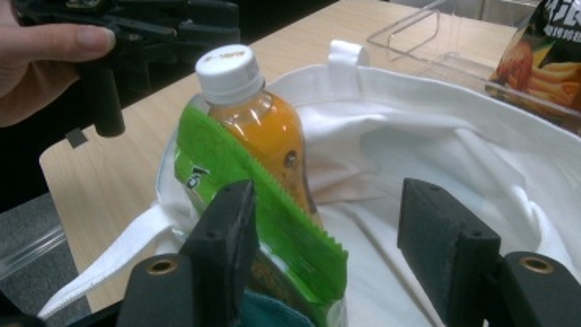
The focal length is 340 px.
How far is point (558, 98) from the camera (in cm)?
27.3
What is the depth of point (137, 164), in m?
0.40
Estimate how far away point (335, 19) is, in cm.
58.3
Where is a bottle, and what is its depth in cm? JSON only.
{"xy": [259, 118], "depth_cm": 17.4}
